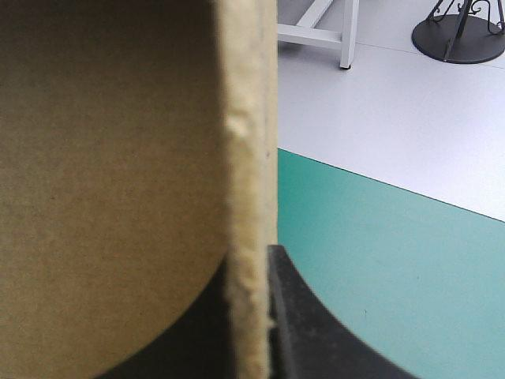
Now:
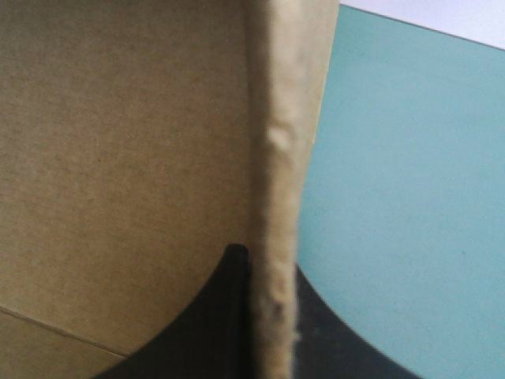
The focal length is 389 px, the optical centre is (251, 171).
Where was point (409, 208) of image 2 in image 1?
[327, 277]
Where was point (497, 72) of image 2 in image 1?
[386, 201]
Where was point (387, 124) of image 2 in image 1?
[317, 227]
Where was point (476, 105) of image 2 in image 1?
[372, 219]
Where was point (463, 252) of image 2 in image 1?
[358, 305]
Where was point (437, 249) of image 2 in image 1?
[342, 303]
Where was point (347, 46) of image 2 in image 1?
[298, 182]
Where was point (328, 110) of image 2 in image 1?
[283, 218]
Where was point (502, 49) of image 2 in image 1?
[390, 188]
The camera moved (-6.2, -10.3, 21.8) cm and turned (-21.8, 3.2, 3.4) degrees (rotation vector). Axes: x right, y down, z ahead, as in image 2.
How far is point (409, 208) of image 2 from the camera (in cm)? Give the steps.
Same point in image 1: (327, 277)
Lens distortion: small
Corrected for the turn = (327, 277) rotated by (21.8, -3.2, -3.4) degrees = (304, 122)
Shift in x = 304 - 409 = -105 px
Pixels from centre = 304 - 251 = 53 px
Depth = (focal length × move right - pixels from centre × move ahead) / shift = (389 × (-6.2) - 53 × 21.8) / (-105) = (-2411.8 - 1155.4) / (-105) = -3567.2 / (-105) = 34.0 cm
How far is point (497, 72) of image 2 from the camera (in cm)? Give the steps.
Same point in image 1: (386, 201)
Lens distortion: small
Corrected for the turn = (386, 201) rotated by (21.8, -3.2, -3.4) degrees = (365, 42)
Shift in x = 365 - 497 = -132 px
Pixels from centre = 365 - 251 = 114 px
Depth = (focal length × move right - pixels from centre × move ahead) / shift = (389 × (-6.2) - 114 × 21.8) / (-132) = (-2411.8 - 2485.2) / (-132) = -4897 / (-132) = 37.1 cm
